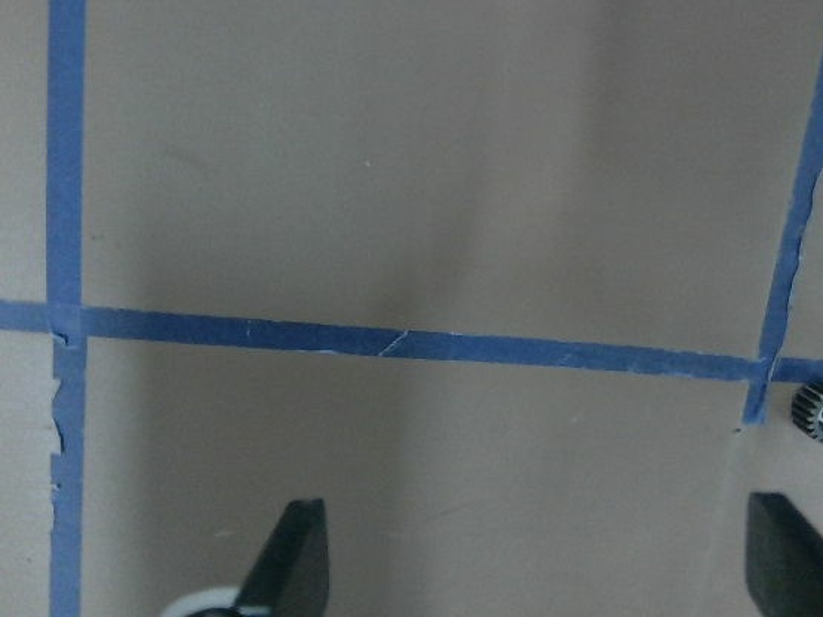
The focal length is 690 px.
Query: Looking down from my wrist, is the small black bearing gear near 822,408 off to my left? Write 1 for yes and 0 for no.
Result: 0
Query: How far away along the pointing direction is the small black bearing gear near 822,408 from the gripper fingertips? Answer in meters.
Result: ~0.098 meters.
